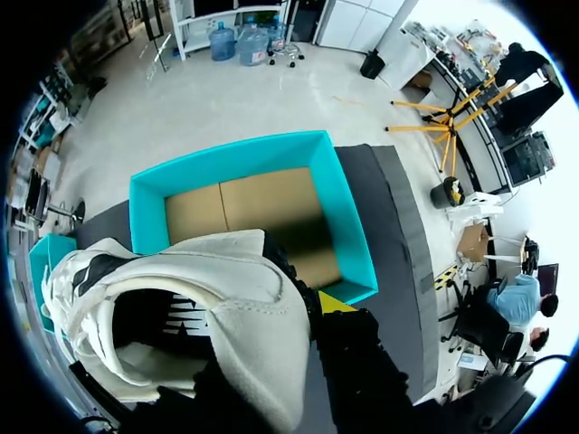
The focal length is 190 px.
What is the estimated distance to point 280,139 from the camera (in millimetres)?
299

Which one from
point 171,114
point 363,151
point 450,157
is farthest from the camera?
point 450,157

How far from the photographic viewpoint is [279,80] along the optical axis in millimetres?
1412

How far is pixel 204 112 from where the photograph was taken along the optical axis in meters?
1.21

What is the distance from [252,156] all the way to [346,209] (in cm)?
19.2

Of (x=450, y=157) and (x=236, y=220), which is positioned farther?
(x=450, y=157)

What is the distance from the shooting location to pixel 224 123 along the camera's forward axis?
48.47 inches

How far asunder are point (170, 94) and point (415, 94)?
9.729 feet

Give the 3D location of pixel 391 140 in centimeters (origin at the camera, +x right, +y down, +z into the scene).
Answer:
(83.3, -77.0, 151.9)

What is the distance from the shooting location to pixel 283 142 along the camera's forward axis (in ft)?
1.01

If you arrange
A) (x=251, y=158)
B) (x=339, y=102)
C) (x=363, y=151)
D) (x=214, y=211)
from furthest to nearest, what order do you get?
1. (x=339, y=102)
2. (x=363, y=151)
3. (x=214, y=211)
4. (x=251, y=158)

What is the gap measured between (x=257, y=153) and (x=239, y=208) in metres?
0.13

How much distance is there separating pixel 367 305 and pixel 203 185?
475 millimetres

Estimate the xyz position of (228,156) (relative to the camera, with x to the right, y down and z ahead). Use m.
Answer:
(-0.128, -0.115, 0.299)

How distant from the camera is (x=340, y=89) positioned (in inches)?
60.39

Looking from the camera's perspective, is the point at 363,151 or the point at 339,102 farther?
the point at 339,102

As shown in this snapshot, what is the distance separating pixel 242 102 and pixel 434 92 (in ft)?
7.12

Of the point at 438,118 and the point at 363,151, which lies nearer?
the point at 363,151

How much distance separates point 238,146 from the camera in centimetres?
27.8

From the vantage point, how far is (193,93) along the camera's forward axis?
1.22 m

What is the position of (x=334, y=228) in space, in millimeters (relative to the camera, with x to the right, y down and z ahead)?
(66, 11, 385)

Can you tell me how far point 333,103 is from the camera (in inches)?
57.79

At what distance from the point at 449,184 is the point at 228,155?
1729mm
